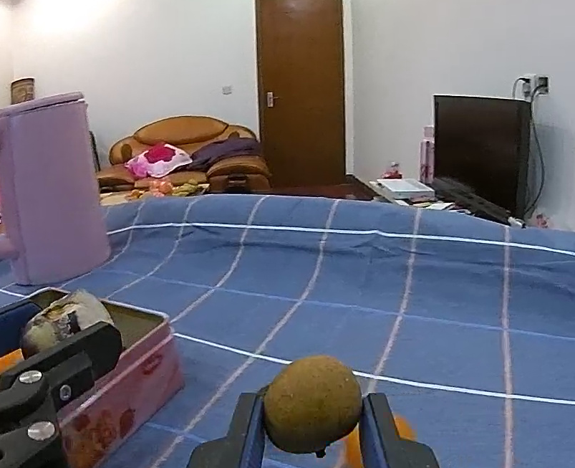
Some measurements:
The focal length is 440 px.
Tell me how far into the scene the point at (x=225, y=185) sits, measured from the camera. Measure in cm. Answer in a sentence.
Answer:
Looking through the camera, the point at (x=225, y=185) is about 334.7 centimeters away.
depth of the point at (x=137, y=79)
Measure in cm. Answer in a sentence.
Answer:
In camera coordinates, the point at (x=137, y=79) has a depth of 403.9 centimeters.
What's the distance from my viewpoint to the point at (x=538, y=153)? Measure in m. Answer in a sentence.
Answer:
Measured from the camera, the point at (x=538, y=153) is 1.466 meters away.
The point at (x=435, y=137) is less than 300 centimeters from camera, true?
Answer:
yes
